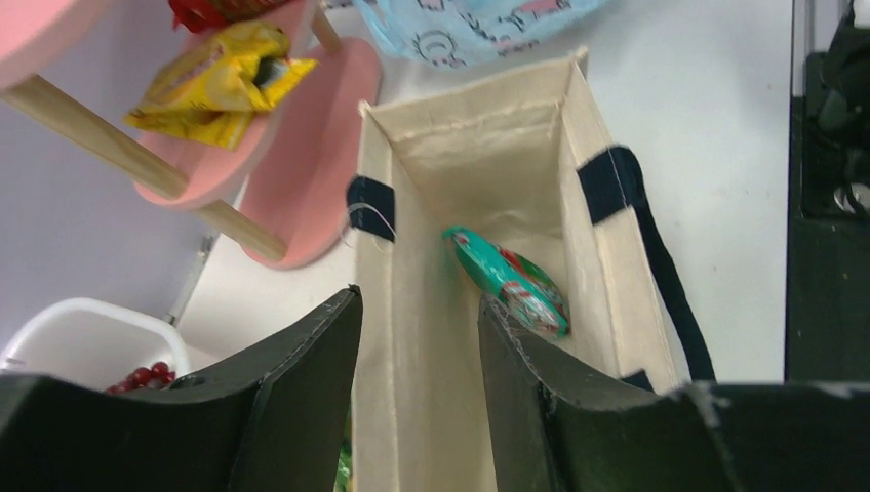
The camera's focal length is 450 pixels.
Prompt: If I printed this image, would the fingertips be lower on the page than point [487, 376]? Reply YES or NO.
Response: NO.

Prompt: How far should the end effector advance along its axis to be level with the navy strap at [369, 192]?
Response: Around 0.119 metres.

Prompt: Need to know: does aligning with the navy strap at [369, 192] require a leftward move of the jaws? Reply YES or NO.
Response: YES.

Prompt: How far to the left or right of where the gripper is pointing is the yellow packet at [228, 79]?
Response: Left: 0.175 metres.

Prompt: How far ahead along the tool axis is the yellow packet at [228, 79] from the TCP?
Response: Around 0.273 metres.

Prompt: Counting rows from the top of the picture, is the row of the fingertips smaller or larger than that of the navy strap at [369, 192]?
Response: Larger.

